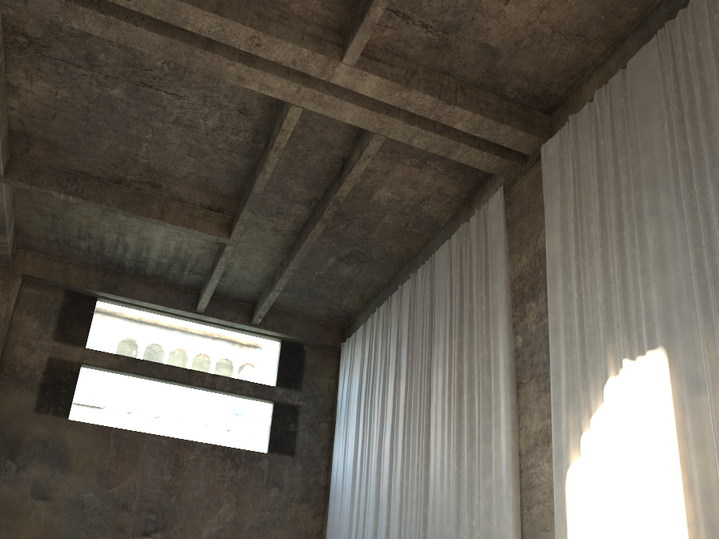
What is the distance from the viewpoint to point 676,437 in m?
7.14

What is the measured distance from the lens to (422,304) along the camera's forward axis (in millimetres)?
14254

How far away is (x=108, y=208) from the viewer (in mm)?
14111

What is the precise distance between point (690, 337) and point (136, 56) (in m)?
8.97

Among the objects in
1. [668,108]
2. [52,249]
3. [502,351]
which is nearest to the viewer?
[668,108]

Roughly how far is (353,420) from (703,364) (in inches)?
400

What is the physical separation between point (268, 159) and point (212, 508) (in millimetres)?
8462

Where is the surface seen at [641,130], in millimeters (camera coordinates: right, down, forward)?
(3594, -1747, 9227)

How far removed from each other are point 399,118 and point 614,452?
6.14 meters

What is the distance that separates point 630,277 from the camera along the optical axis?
8591 mm

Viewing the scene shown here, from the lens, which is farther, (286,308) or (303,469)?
(286,308)

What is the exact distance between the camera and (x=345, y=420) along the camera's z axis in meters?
16.8

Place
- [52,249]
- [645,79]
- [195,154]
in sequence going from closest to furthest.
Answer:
[645,79] < [195,154] < [52,249]

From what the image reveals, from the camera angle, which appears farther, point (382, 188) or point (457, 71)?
point (382, 188)

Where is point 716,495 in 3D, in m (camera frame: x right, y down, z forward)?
(3.44, 2.16, 6.52)

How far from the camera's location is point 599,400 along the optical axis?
334 inches

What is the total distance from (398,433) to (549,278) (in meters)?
5.08

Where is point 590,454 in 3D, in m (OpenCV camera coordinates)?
(2.81, 2.24, 8.33)

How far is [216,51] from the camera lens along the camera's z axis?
10599 mm

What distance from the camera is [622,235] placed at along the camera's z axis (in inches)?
354

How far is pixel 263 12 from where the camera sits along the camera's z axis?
10348 mm

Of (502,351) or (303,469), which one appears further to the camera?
(303,469)

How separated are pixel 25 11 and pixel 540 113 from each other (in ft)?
26.1
